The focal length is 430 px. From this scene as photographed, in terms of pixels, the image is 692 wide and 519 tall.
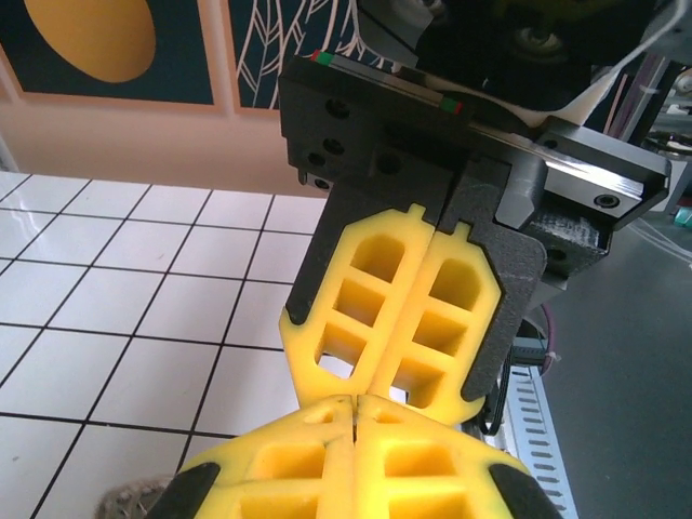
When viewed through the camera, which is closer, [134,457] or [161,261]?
[134,457]

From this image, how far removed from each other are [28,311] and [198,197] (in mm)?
274

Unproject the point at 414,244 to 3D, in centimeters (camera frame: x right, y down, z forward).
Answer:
(1.7, -0.4, 10.2)

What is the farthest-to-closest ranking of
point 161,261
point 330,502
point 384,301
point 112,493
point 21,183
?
1. point 21,183
2. point 161,261
3. point 112,493
4. point 384,301
5. point 330,502

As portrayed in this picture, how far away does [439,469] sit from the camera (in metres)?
0.072

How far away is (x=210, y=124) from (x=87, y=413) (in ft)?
1.503

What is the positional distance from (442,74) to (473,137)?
0.023 metres

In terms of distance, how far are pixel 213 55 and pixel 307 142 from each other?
57.8 cm

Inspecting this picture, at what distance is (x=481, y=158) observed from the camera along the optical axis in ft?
0.345

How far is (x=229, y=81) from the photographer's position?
2.079 feet

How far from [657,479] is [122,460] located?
1.545 feet

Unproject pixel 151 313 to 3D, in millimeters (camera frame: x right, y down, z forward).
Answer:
(-221, 59, 491)

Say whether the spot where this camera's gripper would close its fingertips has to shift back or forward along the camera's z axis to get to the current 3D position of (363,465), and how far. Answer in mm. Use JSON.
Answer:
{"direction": "back", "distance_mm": 30}

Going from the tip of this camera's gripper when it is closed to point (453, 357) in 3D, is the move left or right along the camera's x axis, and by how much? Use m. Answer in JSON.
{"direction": "right", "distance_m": 0.024}

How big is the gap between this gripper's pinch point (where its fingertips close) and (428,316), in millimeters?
30

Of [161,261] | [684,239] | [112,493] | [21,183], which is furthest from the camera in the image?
[21,183]

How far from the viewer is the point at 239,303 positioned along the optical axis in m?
0.507

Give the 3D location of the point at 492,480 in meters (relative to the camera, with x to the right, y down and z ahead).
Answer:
(0.021, 0.031, 0.060)

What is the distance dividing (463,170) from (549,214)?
3.8 cm

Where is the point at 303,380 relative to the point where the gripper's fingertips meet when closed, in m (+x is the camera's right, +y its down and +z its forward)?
(-0.011, -0.007, 0.005)

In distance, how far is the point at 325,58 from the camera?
0.371 ft

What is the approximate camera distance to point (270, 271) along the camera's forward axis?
1.798 ft

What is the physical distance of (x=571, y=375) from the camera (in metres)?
0.451

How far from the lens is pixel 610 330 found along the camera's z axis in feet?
1.635

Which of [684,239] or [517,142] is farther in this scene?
[684,239]

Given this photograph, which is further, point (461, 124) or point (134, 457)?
point (134, 457)

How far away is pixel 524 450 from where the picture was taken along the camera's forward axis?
1.279 ft
